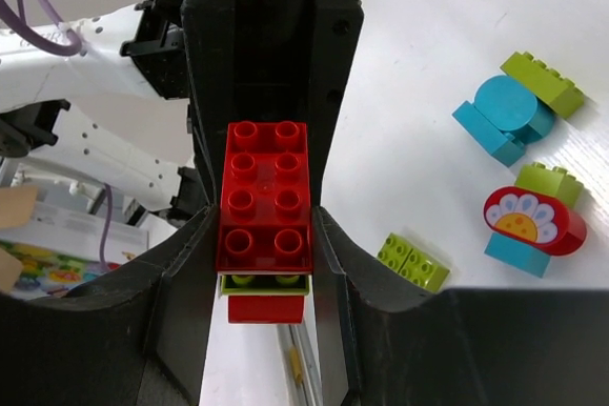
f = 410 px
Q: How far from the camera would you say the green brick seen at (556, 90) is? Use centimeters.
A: About 32.0 centimeters
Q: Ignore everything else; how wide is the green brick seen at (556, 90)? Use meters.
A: About 0.024 meters
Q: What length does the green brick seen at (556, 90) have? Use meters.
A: About 0.068 meters
